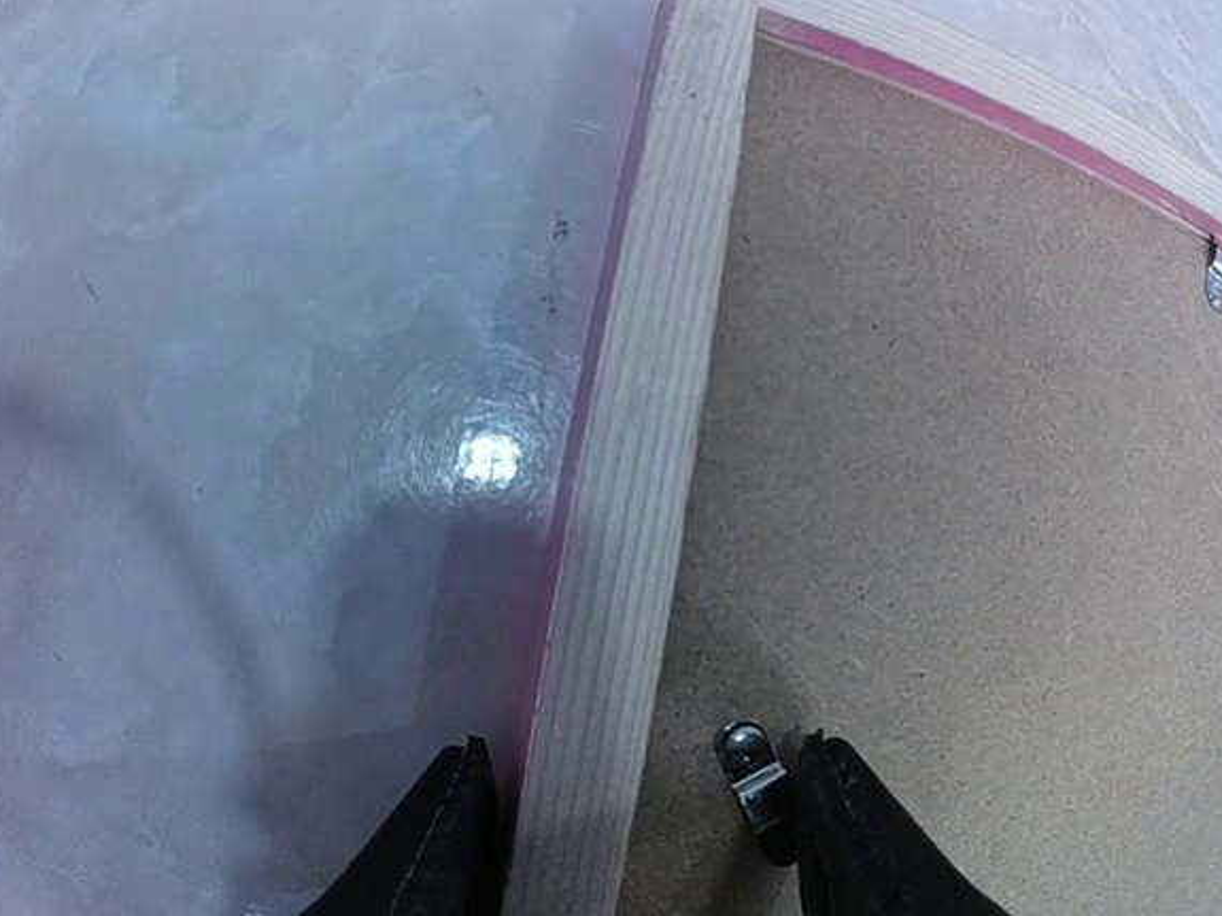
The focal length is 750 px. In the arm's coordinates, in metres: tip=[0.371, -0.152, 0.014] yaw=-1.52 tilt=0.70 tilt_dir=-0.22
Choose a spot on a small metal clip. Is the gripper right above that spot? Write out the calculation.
Small metal clip: at (751, 772)
Spot straight below the gripper: (642, 778)
Gap right in the image ≈ 0.017 m
Gap up in the image ≈ -0.002 m
Image right, in the arm's axes = (cos(yaw), sin(yaw)) = (cos(-1.52), sin(-1.52)) = (0.051, -0.999)
Image up, in the arm's axes = (-sin(yaw), cos(yaw)) = (0.999, 0.051)
Move = gap right · image right + gap up · image up = 0.017 · (0.051, -0.999) + (-0.002) · (0.999, 0.051) = (-0.001, -0.017) m
Target = tip + move = (0.371, -0.152) + (-0.001, -0.017) = (0.370, -0.169) m
Distance to move = √((-0.001)² + (-0.017)²) = 0.017 m
Lined up (within 0.02 m)? 0.017 < 0.02, so yes
